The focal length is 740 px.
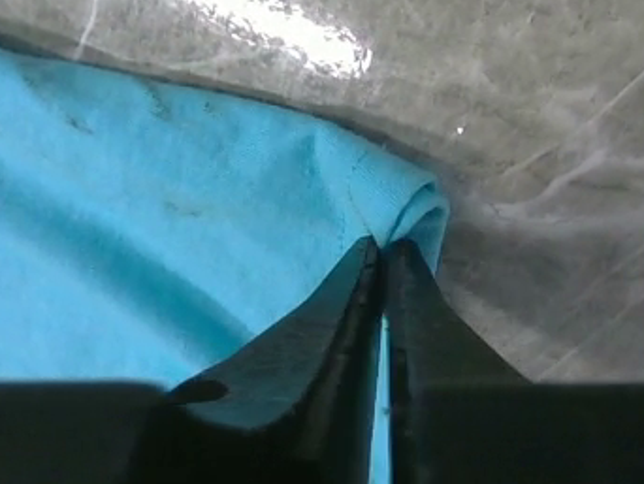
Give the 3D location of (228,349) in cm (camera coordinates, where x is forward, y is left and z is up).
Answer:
(18.1, 2.1, -2.5)

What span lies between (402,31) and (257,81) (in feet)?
0.11

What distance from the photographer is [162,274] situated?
180 millimetres

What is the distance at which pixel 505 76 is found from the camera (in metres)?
0.13

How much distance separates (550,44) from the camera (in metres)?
0.12

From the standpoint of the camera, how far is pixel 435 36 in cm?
13.0

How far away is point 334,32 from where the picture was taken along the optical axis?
13.8 cm

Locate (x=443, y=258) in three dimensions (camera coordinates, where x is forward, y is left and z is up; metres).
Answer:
(0.153, -0.025, -0.003)

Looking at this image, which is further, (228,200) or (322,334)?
(228,200)

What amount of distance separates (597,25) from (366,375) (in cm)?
7.4

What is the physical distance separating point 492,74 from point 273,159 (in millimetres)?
48

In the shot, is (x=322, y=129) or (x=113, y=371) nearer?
(x=322, y=129)

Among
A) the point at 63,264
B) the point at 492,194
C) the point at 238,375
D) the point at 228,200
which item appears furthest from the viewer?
the point at 63,264

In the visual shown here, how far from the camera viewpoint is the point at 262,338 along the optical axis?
0.318ft

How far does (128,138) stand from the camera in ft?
0.53

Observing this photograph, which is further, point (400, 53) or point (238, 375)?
point (400, 53)

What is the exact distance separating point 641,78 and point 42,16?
12.5cm

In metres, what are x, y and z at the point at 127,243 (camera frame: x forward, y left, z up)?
(0.179, 0.045, 0.000)

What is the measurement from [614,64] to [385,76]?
0.139 ft

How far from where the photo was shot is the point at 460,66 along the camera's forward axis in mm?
131

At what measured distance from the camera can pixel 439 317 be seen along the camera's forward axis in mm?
100

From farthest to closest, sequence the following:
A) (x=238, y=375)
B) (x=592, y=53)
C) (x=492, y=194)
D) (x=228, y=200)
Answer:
1. (x=228, y=200)
2. (x=492, y=194)
3. (x=592, y=53)
4. (x=238, y=375)

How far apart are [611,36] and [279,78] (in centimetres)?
6.4
